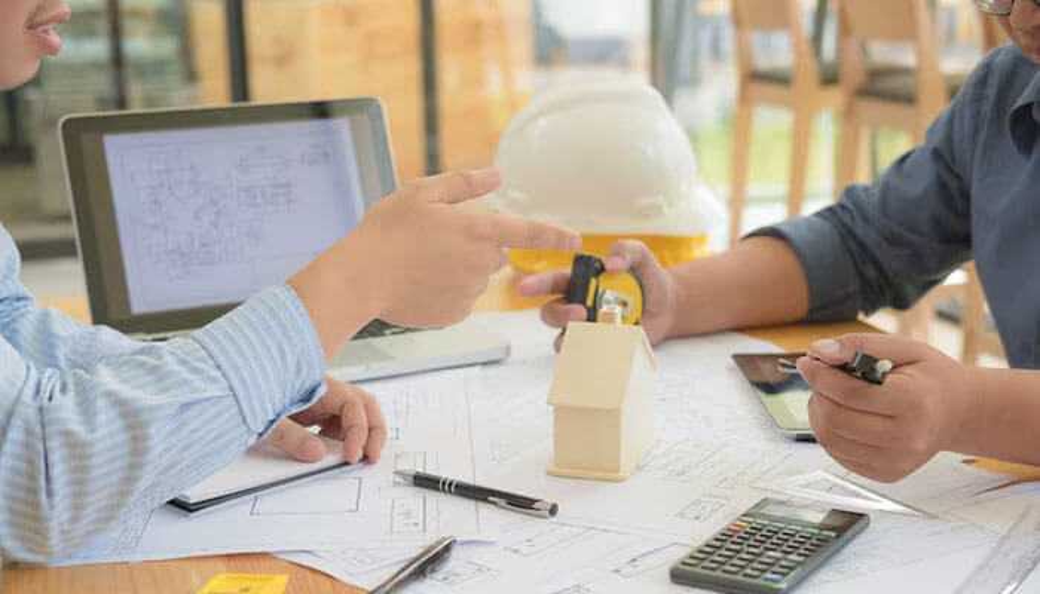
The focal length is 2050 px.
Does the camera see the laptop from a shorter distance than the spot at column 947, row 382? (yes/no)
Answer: No
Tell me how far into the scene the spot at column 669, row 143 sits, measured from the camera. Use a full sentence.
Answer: The spot at column 669, row 143 sits 6.3 feet from the camera.
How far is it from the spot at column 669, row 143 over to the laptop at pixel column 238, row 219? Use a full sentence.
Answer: The real-world distance between the spot at column 669, row 143 and the laptop at pixel column 238, row 219 is approximately 1.4 feet.
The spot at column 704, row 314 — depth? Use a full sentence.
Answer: Seen from the camera, the spot at column 704, row 314 lies at a depth of 5.8 feet.
